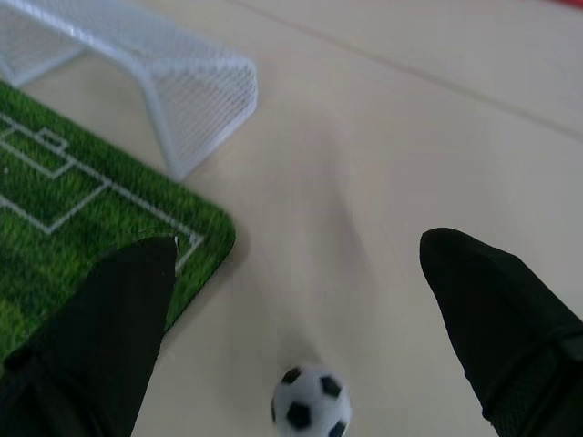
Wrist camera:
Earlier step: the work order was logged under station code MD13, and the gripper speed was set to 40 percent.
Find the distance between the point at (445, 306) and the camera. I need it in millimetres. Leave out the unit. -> 88
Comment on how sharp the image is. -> The image is somewhat soft and blurry overall.
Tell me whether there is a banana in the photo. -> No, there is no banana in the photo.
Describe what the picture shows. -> A robot gripper's two dark fingers frame a pale surface with a small black-and-white soccer ball, a white toy goal with a net, and a green mat printed with white soccer field lines.
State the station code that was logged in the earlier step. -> The station code logged was MD13.
